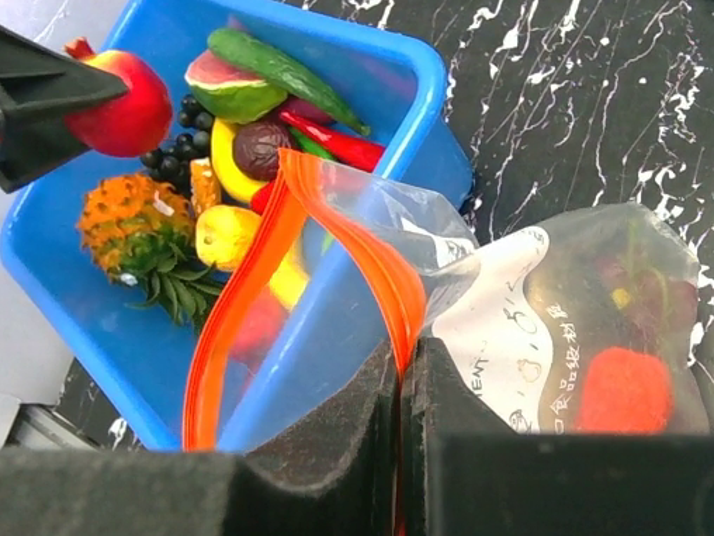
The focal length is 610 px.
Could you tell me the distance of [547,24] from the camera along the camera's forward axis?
1.543ft

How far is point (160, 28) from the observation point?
0.605 metres

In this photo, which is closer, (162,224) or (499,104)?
(499,104)

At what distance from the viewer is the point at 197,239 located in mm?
547

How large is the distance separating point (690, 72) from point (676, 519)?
0.443 meters

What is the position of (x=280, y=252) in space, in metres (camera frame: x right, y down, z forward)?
(-0.022, -0.005, 0.188)

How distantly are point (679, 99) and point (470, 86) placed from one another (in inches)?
6.65

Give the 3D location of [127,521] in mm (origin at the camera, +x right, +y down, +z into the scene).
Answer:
(-12, 13, 33)

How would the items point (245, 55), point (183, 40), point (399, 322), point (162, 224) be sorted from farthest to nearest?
point (183, 40) > point (162, 224) > point (245, 55) > point (399, 322)

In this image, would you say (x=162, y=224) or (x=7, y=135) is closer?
(x=7, y=135)

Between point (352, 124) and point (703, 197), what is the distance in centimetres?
28.4

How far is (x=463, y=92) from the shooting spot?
500 mm

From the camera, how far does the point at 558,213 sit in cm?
41.8

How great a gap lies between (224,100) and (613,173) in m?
0.330

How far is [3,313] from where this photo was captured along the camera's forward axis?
2.289ft

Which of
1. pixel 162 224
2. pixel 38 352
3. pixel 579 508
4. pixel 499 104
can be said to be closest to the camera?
pixel 579 508

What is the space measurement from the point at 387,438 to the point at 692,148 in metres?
0.359

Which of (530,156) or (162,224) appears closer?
(530,156)

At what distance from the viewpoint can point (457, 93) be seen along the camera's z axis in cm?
50.4

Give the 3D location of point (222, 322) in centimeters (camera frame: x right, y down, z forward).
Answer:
(-4.2, 1.8, 20.1)

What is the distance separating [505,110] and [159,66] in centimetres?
34.9

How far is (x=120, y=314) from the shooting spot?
55.3 cm

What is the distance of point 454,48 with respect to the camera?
52.0cm
